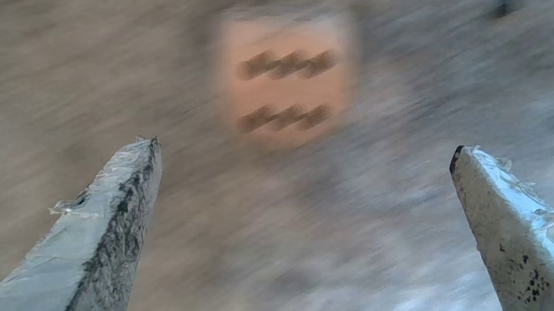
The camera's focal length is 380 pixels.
nearest pick (pixel 457,18, pixel 318,215): Pixel 457,18
viewer distance to pixel 437,197: 25.6 centimeters
pixel 27,218 distance from viewpoint: 22.6 centimeters
